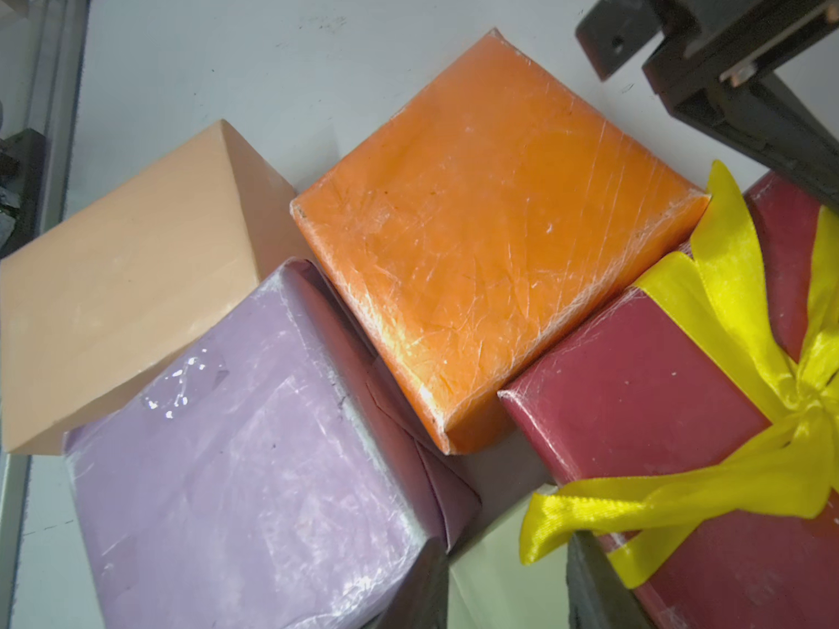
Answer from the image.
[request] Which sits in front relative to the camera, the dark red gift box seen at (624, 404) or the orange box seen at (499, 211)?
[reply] The dark red gift box.
